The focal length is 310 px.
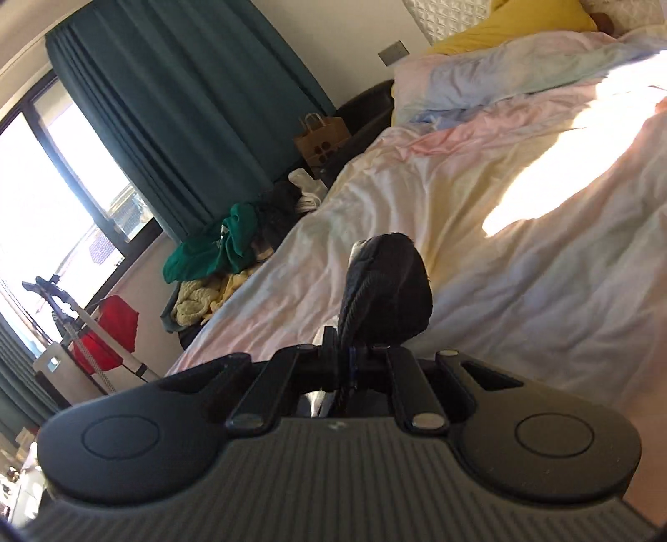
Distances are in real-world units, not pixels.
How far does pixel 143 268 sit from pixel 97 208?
47.9 cm

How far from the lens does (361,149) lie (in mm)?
1161

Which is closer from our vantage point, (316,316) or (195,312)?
(316,316)

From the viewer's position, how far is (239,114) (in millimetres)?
1591

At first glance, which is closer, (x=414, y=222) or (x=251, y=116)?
(x=414, y=222)

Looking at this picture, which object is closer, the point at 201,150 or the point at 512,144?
the point at 512,144

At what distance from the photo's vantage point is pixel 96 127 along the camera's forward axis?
114.2 centimetres

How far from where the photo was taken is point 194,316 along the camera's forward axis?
1265mm

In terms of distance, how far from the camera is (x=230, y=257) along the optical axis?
1298mm

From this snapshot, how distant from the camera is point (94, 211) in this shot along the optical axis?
53.88 inches

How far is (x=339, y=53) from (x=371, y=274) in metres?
1.825

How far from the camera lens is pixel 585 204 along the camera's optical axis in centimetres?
26.0

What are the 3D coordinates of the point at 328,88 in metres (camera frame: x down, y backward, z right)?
(-1.105, -1.802, -0.073)

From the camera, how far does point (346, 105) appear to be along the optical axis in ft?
5.506

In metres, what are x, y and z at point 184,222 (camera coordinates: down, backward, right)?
(-0.188, -1.470, -0.805)

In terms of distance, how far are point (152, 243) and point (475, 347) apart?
1.702 meters

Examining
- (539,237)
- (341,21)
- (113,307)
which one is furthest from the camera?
(341,21)

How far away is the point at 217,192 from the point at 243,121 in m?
0.449

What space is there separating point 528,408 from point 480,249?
0.308 m

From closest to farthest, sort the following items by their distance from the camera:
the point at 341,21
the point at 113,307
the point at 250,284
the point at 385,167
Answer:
the point at 250,284 → the point at 385,167 → the point at 113,307 → the point at 341,21

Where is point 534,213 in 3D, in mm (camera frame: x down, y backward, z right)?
(-53, -310, 227)

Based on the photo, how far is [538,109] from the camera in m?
0.452

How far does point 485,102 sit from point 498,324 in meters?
0.624
